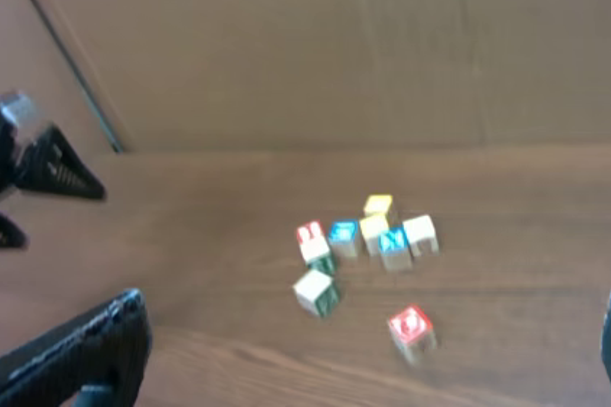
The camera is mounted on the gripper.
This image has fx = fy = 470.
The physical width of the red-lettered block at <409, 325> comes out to 3.5 centimetres.
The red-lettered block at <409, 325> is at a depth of 41.5 centimetres.
